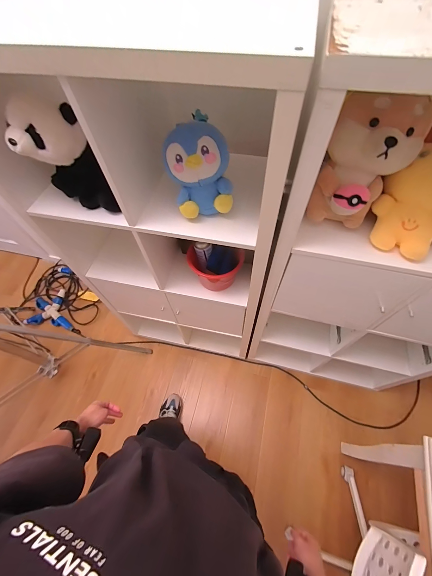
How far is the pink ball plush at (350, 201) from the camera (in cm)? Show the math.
Edges: (330, 200), (369, 200)
Physical size ≈ 8.8 cm
Apparent size = 369 - 330 = 39 px
Focal length ≈ 250 px
Distance = focal length × physical size / apparent size = 250 × 8.8 / 39 = 56.4 cm
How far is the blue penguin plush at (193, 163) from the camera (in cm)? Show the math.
Edges: (198, 108), (223, 213)
Physical size ≈ 26.7 cm
Apparent size = √((223 - 198)² + (213 - 108)²) = 108 px
Distance = focal length × physical size / apparent size = 250 × 26.7 / 108 = 61.8 cm
